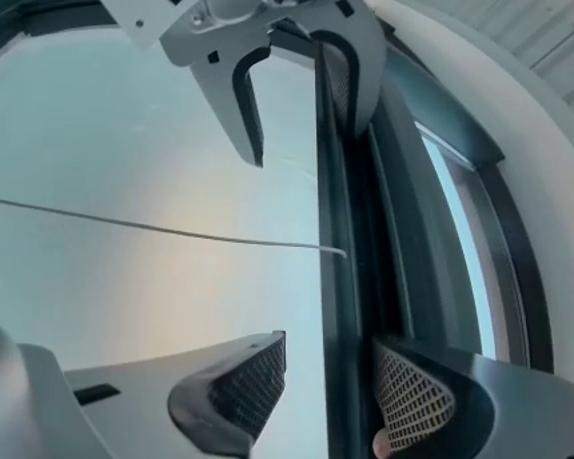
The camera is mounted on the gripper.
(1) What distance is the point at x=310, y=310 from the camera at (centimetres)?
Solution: 16.3 centimetres
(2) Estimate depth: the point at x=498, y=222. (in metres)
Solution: 0.443 metres
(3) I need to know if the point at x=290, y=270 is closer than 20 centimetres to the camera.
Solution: Yes
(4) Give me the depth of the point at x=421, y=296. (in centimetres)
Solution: 9.1 centimetres
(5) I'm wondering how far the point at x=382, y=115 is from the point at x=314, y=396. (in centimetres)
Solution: 23.0 centimetres
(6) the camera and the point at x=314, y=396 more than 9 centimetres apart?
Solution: Yes
